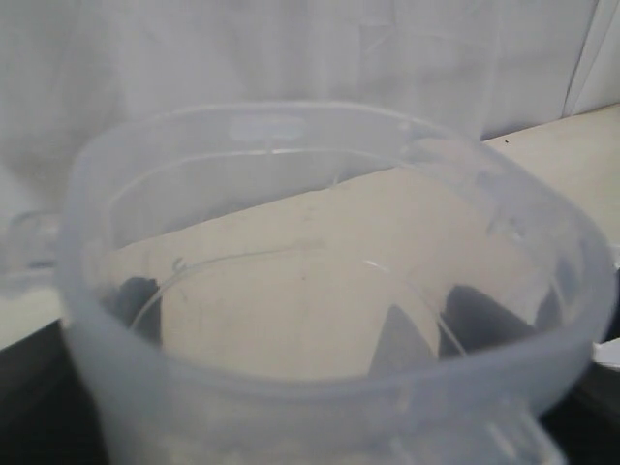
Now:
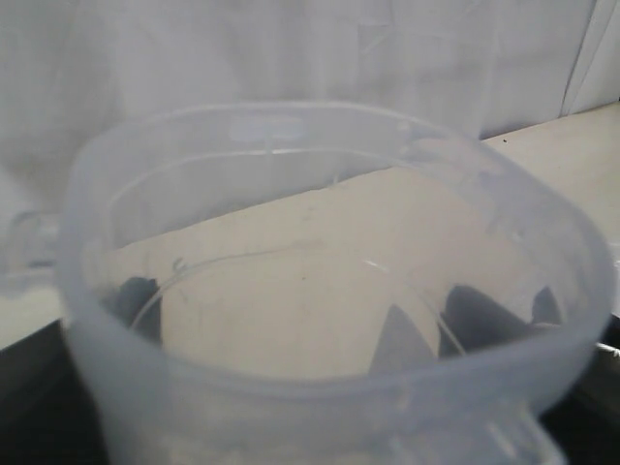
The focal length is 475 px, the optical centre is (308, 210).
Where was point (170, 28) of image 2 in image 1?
[171, 28]
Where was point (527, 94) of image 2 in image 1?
[529, 95]
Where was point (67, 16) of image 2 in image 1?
[68, 16]
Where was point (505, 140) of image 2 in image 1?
[506, 141]
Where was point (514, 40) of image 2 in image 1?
[516, 40]
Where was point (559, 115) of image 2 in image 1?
[561, 116]
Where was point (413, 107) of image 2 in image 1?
[414, 107]
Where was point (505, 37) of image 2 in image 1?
[507, 37]
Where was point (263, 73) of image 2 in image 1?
[264, 73]
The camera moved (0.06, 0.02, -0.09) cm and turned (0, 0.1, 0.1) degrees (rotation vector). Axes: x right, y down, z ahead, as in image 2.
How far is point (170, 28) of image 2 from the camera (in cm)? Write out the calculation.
In image 1: (171, 28)
Lens distortion: small
Corrected for the turn = (171, 28) rotated by (0, -0.1, -0.1) degrees = (170, 28)
Parallax in x = 170 − 170 = 0 px, too small to triangulate
Estimated depth ≈ 41.1 cm
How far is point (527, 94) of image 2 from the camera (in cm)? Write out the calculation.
In image 1: (529, 95)
Lens distortion: small
Corrected for the turn = (529, 95) rotated by (0, -0.1, -0.1) degrees = (528, 95)
Parallax in x = 528 − 527 = 1 px, too small to triangulate
Estimated depth ≈ 75.4 cm
